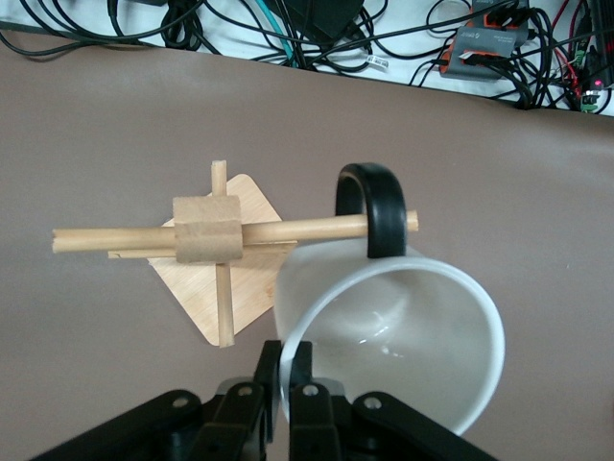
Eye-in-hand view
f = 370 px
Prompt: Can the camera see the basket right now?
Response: No.

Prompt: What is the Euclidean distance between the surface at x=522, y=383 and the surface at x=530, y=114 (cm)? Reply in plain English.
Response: Roughly 40.6 centimeters.

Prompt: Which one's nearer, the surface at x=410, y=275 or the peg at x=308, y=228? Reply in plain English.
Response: The closer one is the peg at x=308, y=228.

